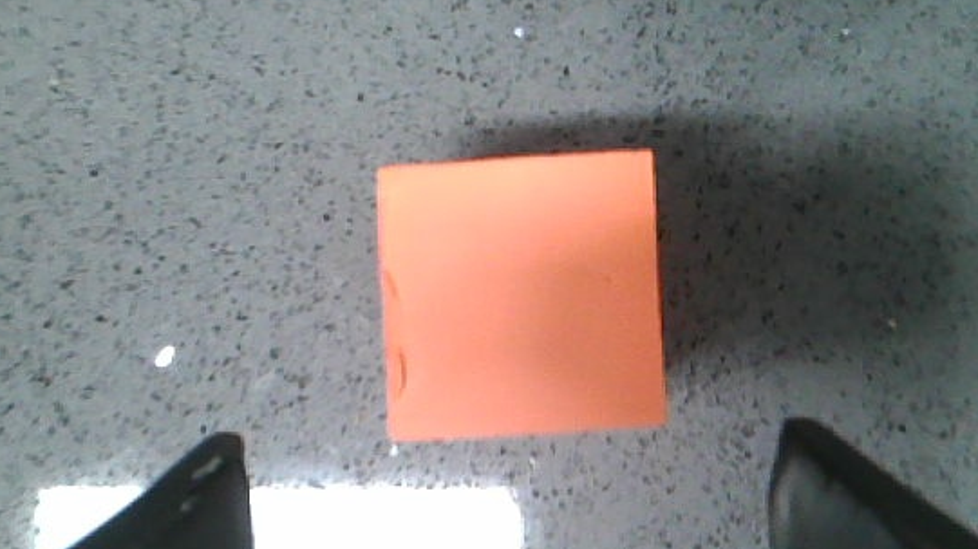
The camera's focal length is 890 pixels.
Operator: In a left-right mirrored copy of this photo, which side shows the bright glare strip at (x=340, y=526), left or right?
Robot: right
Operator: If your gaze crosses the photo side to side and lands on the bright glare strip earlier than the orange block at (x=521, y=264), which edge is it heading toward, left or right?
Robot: right
